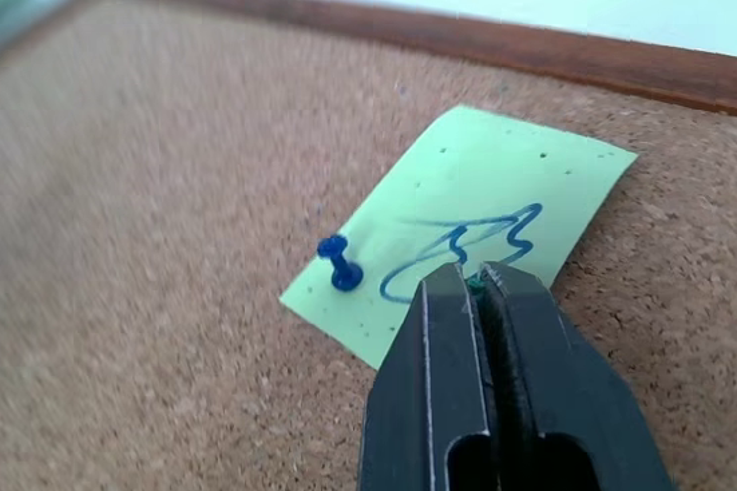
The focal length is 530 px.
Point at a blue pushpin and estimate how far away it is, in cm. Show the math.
Position in the image: (340, 265)
Edge pixels: (327, 238), (353, 289)
Apparent size = √((353 - 327)² + (289 - 238)²) = 57 px
Real size ≈ 1.6 cm
Depth = focal length × real size / apparent size = 530 × 1.6 / 57 = 14.9 cm
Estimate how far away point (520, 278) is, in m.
0.085
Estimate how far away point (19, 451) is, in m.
0.144
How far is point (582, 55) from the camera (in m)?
0.185
